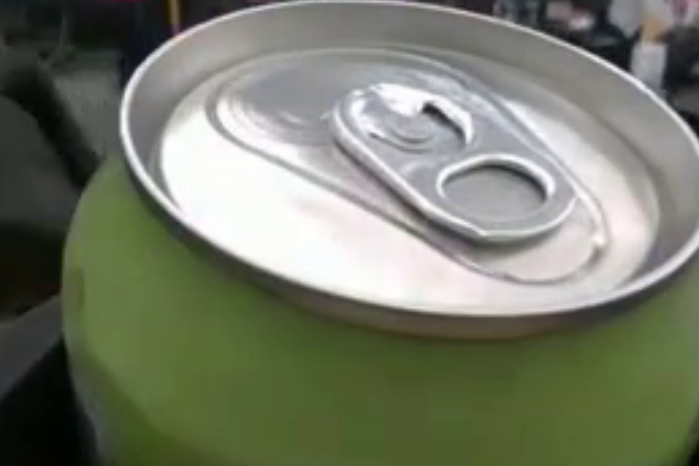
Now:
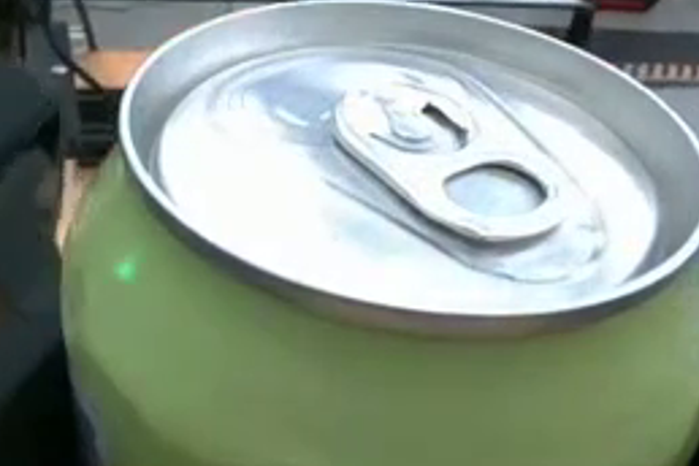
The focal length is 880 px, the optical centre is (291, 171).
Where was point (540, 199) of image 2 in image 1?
moved
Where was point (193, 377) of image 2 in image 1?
moved
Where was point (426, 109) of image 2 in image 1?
moved
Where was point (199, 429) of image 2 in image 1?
moved
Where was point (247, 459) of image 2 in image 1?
moved
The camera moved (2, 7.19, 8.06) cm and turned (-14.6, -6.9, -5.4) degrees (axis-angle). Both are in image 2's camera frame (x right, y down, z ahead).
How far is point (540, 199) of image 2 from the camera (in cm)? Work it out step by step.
Match in image 1: it moved, so can't triangulate
Depth ≈ 7.8 cm
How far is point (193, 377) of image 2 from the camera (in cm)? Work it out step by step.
Match in image 1: it moved, so can't triangulate
Depth ≈ 6.9 cm
